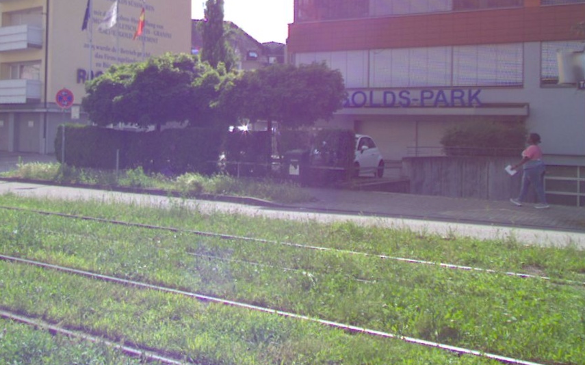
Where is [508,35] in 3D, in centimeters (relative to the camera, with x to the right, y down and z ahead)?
(974, -666, 3302)

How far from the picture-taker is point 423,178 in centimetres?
2559

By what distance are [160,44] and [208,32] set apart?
10.7 meters

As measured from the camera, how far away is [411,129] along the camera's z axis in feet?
121

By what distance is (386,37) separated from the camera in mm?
35052

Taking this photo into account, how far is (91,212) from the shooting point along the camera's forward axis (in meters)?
11.6

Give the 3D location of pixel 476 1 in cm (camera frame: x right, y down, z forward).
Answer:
(859, -840, 3366)

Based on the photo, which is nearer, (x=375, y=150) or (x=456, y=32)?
(x=375, y=150)

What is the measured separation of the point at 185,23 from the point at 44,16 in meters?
11.7

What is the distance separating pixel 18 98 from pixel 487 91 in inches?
911

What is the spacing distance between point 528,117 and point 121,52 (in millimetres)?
21625

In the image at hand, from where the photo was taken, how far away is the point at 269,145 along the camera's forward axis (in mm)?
21347

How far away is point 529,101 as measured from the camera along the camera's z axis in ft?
108

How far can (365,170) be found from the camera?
21424mm

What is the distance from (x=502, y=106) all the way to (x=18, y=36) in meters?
24.2

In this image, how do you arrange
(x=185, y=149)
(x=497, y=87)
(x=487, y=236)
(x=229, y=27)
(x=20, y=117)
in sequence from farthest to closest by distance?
(x=229, y=27), (x=20, y=117), (x=497, y=87), (x=185, y=149), (x=487, y=236)

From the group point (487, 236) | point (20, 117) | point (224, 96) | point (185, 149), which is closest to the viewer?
point (487, 236)

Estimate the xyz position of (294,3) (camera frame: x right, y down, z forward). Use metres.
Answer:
(0.15, -9.46, 37.09)

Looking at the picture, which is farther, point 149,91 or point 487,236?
point 149,91

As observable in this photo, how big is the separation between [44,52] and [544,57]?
79.4ft

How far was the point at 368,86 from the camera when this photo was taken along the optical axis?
117 feet

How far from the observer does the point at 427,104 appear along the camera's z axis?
3462 centimetres

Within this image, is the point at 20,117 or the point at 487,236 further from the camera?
the point at 20,117
